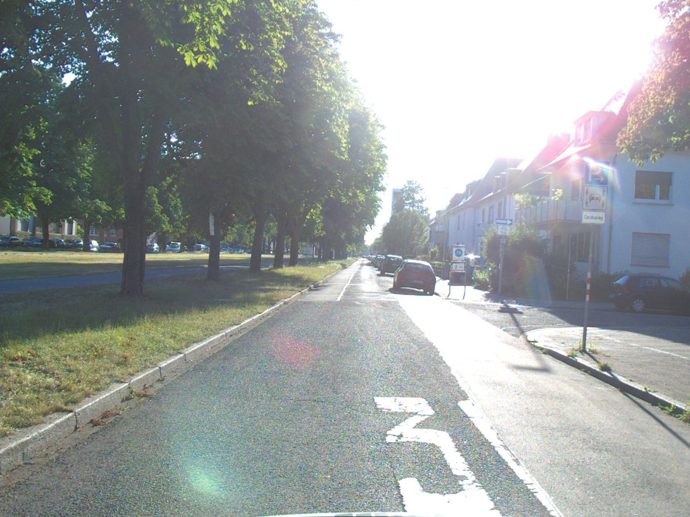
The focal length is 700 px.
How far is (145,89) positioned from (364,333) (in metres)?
7.36

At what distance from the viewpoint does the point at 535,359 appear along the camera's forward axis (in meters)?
11.9

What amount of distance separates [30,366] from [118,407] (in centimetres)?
137

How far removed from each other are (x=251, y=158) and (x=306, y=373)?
1663 centimetres

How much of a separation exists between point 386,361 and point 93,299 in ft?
27.9

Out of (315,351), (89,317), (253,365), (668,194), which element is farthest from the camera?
(668,194)

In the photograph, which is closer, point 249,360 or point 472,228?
point 249,360

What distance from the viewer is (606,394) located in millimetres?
8897

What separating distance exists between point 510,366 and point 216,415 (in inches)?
210

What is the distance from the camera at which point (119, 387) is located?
7.52m

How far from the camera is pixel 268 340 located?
1269 cm

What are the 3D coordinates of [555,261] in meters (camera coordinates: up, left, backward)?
(-0.12, -9.52, -31.41)

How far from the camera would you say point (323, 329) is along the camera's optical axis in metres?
14.6

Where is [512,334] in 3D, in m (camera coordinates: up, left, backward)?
(-1.65, -3.83, -15.89)

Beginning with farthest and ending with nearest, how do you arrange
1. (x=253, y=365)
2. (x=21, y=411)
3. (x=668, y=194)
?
(x=668, y=194)
(x=253, y=365)
(x=21, y=411)

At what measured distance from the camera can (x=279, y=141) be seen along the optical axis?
2727 centimetres

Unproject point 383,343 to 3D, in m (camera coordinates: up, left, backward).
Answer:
(-1.44, -0.68, -12.43)

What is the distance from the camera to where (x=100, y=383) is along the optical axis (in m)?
7.29

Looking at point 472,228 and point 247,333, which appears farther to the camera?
point 472,228

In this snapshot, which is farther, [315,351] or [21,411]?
[315,351]

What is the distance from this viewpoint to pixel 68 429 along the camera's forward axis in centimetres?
590

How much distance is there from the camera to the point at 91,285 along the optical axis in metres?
21.0

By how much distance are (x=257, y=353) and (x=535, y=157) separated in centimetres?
5181
